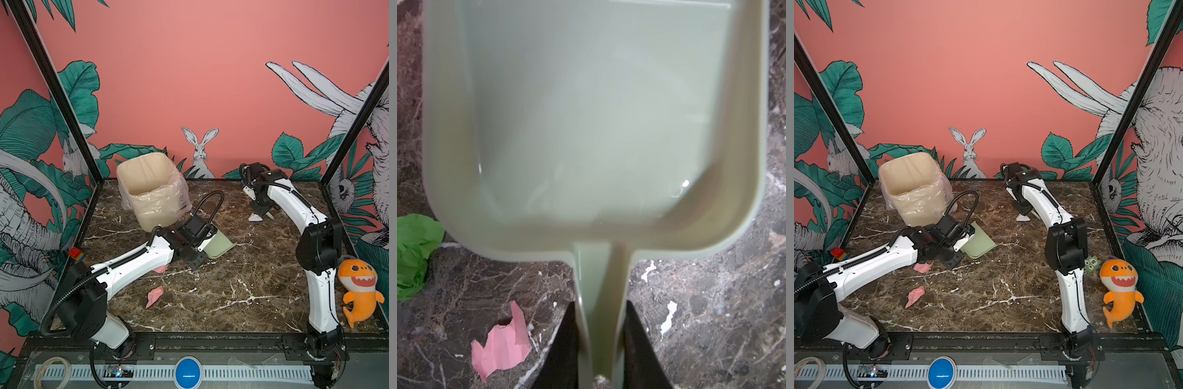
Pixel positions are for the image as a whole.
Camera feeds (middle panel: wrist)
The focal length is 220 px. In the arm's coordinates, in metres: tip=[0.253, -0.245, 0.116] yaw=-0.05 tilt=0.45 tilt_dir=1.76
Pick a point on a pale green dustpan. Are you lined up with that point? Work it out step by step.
Pale green dustpan: pixel (591, 117)
Going straight down, the gripper lands at: (598, 314)
Offset right in the image: about -0.003 m
Offset up in the image: about 0.080 m
Image right, in the arm's axes = (cos(yaw), sin(yaw)) = (cos(-0.05), sin(-0.05)) = (0.999, -0.050)
Image up, in the arm's axes = (-sin(yaw), cos(yaw)) = (0.050, 0.999)
Move = offset right * image right + offset up * image up = -0.003 * (0.999, -0.050) + 0.080 * (0.050, 0.999) = (0.001, 0.080) m
New position = tip + move = (0.253, -0.245) + (0.001, 0.080) = (0.254, -0.165) m
Length of the move = sqrt(0.001^2 + 0.080^2) = 0.080 m
Lined up (within 0.02 m)? 0.080 >= 0.02, so no
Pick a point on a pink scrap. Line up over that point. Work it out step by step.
Pink scrap: pixel (501, 347)
Going straight down, the gripper lands at: (598, 314)
Offset right in the image: about -0.107 m
Offset up in the image: about -0.096 m
Image right, in the arm's axes = (cos(yaw), sin(yaw)) = (cos(-0.05), sin(-0.05)) = (0.999, -0.050)
Image up, in the arm's axes = (-sin(yaw), cos(yaw)) = (0.050, 0.999)
Move = offset right * image right + offset up * image up = -0.107 * (0.999, -0.050) + (-0.096) * (0.050, 0.999) = (-0.112, -0.091) m
New position = tip + move = (0.253, -0.245) + (-0.112, -0.091) = (0.141, -0.336) m
Length of the move = sqrt((-0.112)^2 + (-0.091)^2) = 0.144 m
Lined up before moving (within 0.02 m)? 0.144 >= 0.02, so no
